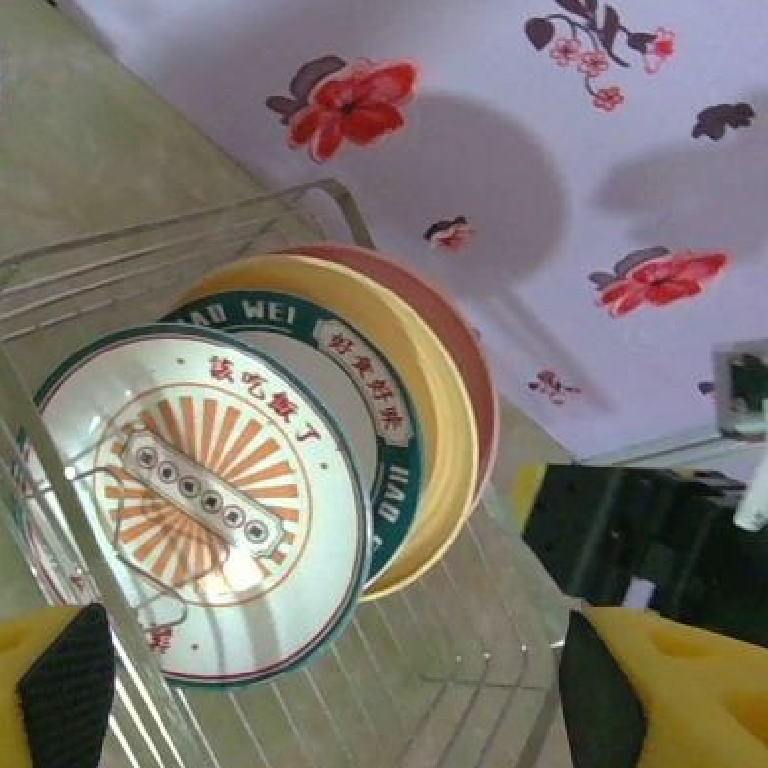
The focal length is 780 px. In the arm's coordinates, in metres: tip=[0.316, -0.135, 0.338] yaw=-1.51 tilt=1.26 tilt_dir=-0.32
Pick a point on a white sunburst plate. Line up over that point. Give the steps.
White sunburst plate: pixel (201, 505)
Spot straight below the gripper: left of the image
Gap right in the image ≈ 0.149 m
Gap up in the image ≈ 0.113 m
Image right, in the arm's axes = (cos(yaw), sin(yaw)) = (cos(-1.51), sin(-1.51)) = (0.061, -0.998)
Image up, in the arm's axes = (-sin(yaw), cos(yaw)) = (0.998, 0.061)
Move = gap right · image right + gap up · image up = 0.149 · (0.061, -0.998) + 0.113 · (0.998, 0.061) = (0.122, -0.142) m
New position = tip + move = (0.316, -0.135) + (0.122, -0.142) = (0.438, -0.277) m
Distance to move = √(0.122² + (-0.142)²) = 0.187 m
Lined up before moving (within 0.02 m)? 0.187 ≥ 0.02, so no
